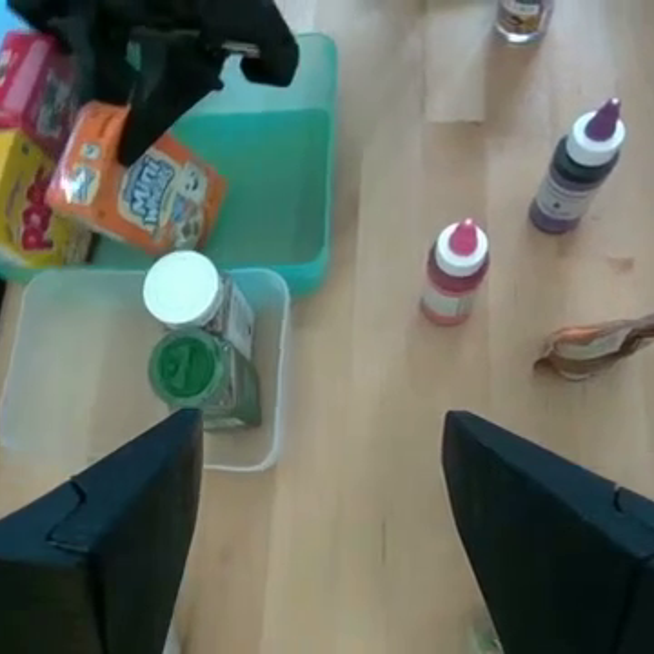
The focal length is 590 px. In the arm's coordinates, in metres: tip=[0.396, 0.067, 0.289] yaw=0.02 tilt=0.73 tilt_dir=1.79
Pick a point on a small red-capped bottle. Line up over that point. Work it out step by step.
Small red-capped bottle: at (456, 257)
Where the gripper would land: (368, 521)
Offset right in the image ≈ 0.061 m
Offset up in the image ≈ 0.133 m
Image right, in the arm's axes = (cos(yaw), sin(yaw)) = (cos(0.02), sin(0.02)) = (1.000, 0.020)
Image up, in the arm's axes = (-sin(yaw), cos(yaw)) = (-0.020, 1.000)
Move = offset right × image right + offset up × image up = 0.061 × (1.000, 0.020) + 0.133 × (-0.020, 1.000) = (0.058, 0.134) m
Target = tip + move = (0.396, 0.067) + (0.058, 0.134) = (0.454, 0.201) m
Distance to move = √(0.058² + 0.134²) = 0.146 m
Already lined up (within 0.02 m)? 0.146 ≥ 0.02, so no
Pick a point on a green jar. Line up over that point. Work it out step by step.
Green jar: at (202, 378)
Where the gripper would land: (368, 521)
Offset right in the image ≈ -0.080 m
Offset up in the image ≈ 0.069 m
Image right, in the arm's axes = (cos(yaw), sin(yaw)) = (cos(0.02), sin(0.02)) = (1.000, 0.020)
Image up, in the arm's axes = (-sin(yaw), cos(yaw)) = (-0.020, 1.000)
Move = offset right × image right + offset up × image up = -0.080 × (1.000, 0.020) + 0.069 × (-0.020, 1.000) = (-0.081, 0.067) m
Target = tip + move = (0.396, 0.067) + (-0.081, 0.067) = (0.315, 0.134) m
Distance to move = √((-0.081)² + 0.067²) = 0.105 m
Already lined up (within 0.02 m)? 0.105 ≥ 0.02, so no
